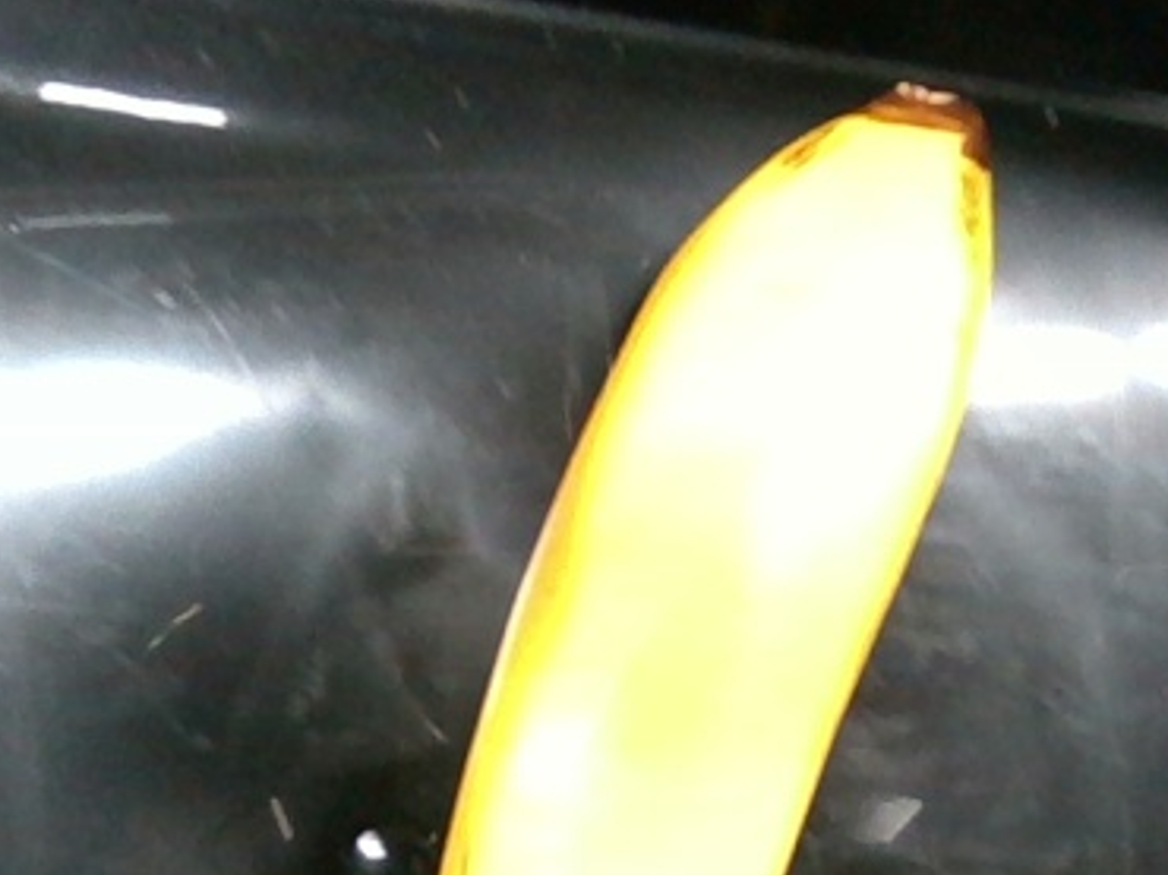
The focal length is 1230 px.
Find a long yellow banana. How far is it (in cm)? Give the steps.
Pixel: (759, 462)
Edge pixels: (500, 663), (821, 758)
Apparent span = √((821 − 500)² + (758 − 663)²) = 335 px
Physical span ≈ 3.2 cm
Depth = focal length × physical span / apparent span = 1230 × 3.2 / 335 = 11.7 cm
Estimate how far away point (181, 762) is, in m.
0.155
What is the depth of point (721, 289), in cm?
11.2
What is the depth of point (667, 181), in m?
0.150
